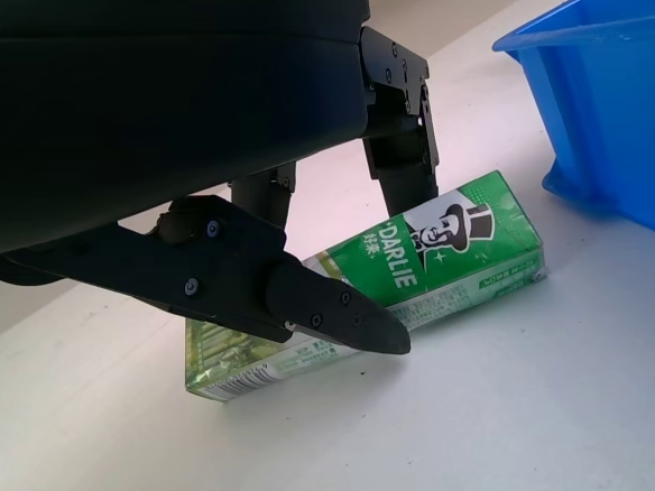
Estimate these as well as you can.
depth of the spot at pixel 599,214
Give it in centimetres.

about 16.2 centimetres

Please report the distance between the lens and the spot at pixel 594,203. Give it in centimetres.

about 16.2 centimetres

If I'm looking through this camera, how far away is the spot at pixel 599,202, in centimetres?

about 16.1 centimetres

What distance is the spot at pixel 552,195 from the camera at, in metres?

about 0.181 metres

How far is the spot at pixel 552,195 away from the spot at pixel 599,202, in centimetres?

about 2.2 centimetres

